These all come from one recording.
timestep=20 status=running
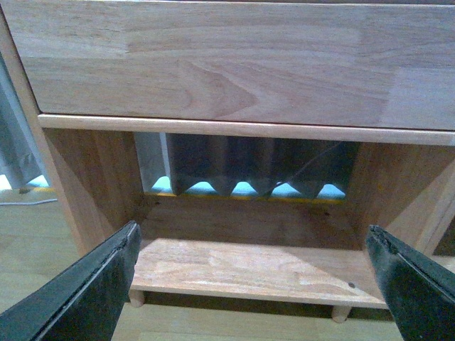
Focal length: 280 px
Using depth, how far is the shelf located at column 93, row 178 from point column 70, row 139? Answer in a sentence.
The vector from the shelf located at column 93, row 178 to point column 70, row 139 has a length of 9.9 cm.
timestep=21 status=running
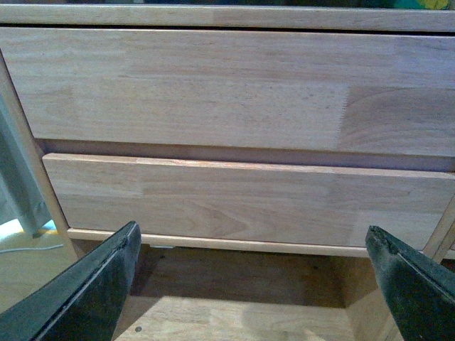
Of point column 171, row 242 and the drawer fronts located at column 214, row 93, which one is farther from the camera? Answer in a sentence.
As for the drawer fronts located at column 214, row 93 and point column 171, row 242, the farther away is point column 171, row 242.
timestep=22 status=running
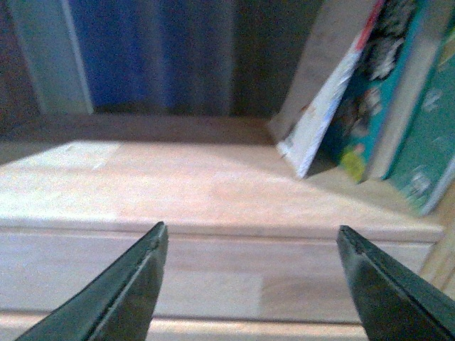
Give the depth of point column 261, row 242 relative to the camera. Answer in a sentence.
As far as I can tell, point column 261, row 242 is 27.9 cm from the camera.
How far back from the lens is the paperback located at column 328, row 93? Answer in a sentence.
The picture puts the paperback located at column 328, row 93 at a depth of 30.3 cm.
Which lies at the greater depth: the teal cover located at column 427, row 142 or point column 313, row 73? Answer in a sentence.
Of the teal cover located at column 427, row 142 and point column 313, row 73, the camera is farther from point column 313, row 73.
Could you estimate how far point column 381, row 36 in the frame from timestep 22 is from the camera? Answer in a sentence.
The z-distance from the camera to point column 381, row 36 in the frame from timestep 22 is 28.7 cm.
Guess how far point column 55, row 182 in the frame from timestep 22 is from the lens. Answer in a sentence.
From where the picture was taken, point column 55, row 182 in the frame from timestep 22 is about 32.2 cm away.
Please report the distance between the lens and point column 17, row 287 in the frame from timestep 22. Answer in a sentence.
Looking through the camera, point column 17, row 287 in the frame from timestep 22 is about 31.6 cm away.
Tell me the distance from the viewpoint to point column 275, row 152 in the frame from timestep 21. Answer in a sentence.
The range from the camera to point column 275, row 152 in the frame from timestep 21 is 36.0 cm.
